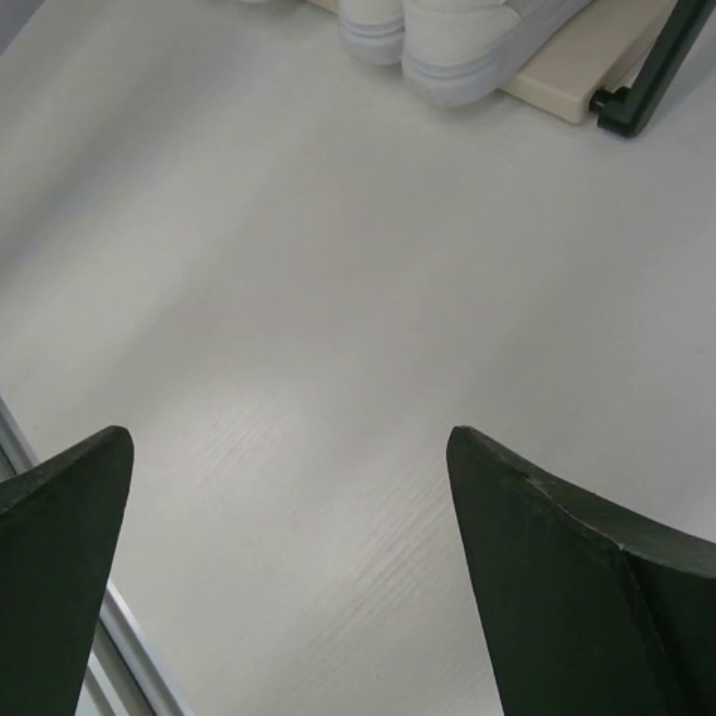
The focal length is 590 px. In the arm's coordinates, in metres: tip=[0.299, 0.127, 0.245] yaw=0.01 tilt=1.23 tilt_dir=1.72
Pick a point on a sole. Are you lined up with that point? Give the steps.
Sole: pixel (457, 85)
Where the gripper would land if it went straight down: (435, 513)
Error right in the picture ≈ 0.042 m
Error up in the picture ≈ 0.261 m
Picture right, in the arm's axes = (cos(yaw), sin(yaw)) = (cos(0.01), sin(0.01)) = (1.000, 0.010)
Picture up, in the arm's axes = (-sin(yaw), cos(yaw)) = (-0.010, 1.000)
Move = error right * picture right + error up * picture up = 0.042 * (1.000, 0.010) + 0.261 * (-0.010, 1.000) = (0.039, 0.261) m
New position = tip + move = (0.299, 0.127) + (0.039, 0.261) = (0.338, 0.388) m
Distance to move = sqrt(0.039^2 + 0.261^2) = 0.264 m
Lined up (within 0.02 m)? 0.264 >= 0.02, so no
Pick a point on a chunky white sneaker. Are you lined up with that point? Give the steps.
Chunky white sneaker: pixel (467, 45)
Where the gripper would land if it went straight down: (435, 513)
Error right in the picture ≈ 0.052 m
Error up in the picture ≈ 0.265 m
Picture right, in the arm's axes = (cos(yaw), sin(yaw)) = (cos(0.01), sin(0.01)) = (1.000, 0.010)
Picture up, in the arm's axes = (-sin(yaw), cos(yaw)) = (-0.010, 1.000)
Move = error right * picture right + error up * picture up = 0.052 * (1.000, 0.010) + 0.265 * (-0.010, 1.000) = (0.049, 0.266) m
New position = tip + move = (0.299, 0.127) + (0.049, 0.266) = (0.348, 0.393) m
Distance to move = sqrt(0.049^2 + 0.266^2) = 0.270 m
Lined up (within 0.02 m)? 0.270 >= 0.02, so no
